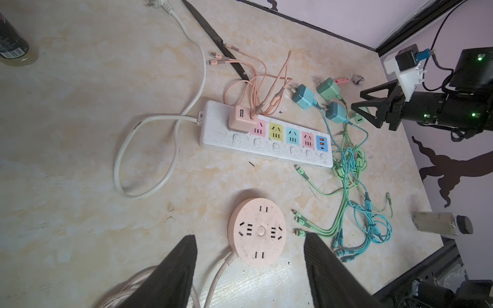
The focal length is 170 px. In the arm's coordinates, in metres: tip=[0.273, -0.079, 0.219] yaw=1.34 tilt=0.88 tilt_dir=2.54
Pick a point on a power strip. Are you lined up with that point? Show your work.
Power strip: pixel (281, 140)
Where the gripper would land if lowered vertically: (196, 223)
Error right in the image ≈ 0.152 m
Error up in the image ≈ 0.144 m
Image right, in the arm's axes = (cos(yaw), sin(yaw)) = (cos(1.34), sin(1.34)) = (0.229, 0.973)
Image up, in the arm's axes = (-sin(yaw), cos(yaw)) = (-0.973, 0.229)
Move = error right * image right + error up * image up = 0.152 * (0.229, 0.973) + 0.144 * (-0.973, 0.229) = (-0.105, 0.181) m
Goal = tip + move = (0.273, -0.079) + (-0.105, 0.181) = (0.168, 0.102) m
Length of the move = sqrt((-0.105)^2 + 0.181^2) = 0.209 m
Lined up (within 0.02 m)? 0.209 >= 0.02, so no
